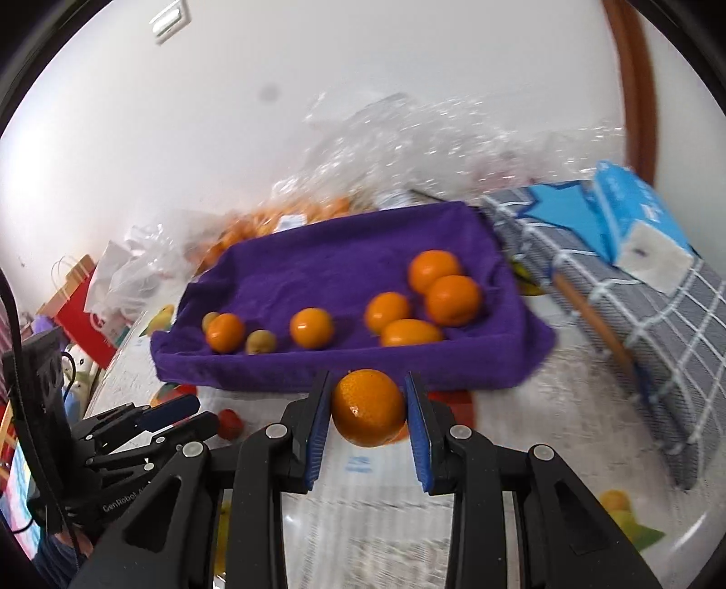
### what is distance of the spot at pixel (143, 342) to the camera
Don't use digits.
Three hundred twenty-two millimetres

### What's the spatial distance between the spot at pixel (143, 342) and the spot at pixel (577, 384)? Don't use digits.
Five hundred twenty millimetres

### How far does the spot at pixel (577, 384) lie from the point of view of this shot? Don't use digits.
One hundred fifty-one millimetres

